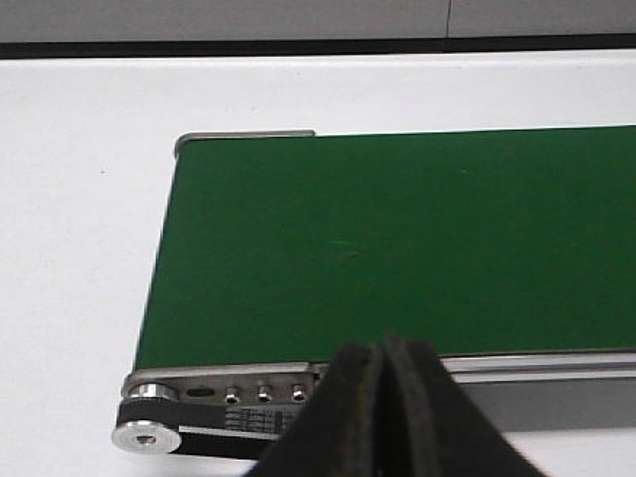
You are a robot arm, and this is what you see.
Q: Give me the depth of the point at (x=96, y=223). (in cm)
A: 46.9 centimeters
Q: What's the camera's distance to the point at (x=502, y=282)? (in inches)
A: 13.2 inches
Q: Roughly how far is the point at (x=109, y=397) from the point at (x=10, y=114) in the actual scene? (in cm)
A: 26.2 centimeters
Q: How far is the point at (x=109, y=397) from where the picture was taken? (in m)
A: 0.387 meters
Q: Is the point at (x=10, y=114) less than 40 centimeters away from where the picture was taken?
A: Nope
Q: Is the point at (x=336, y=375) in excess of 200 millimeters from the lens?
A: Nope
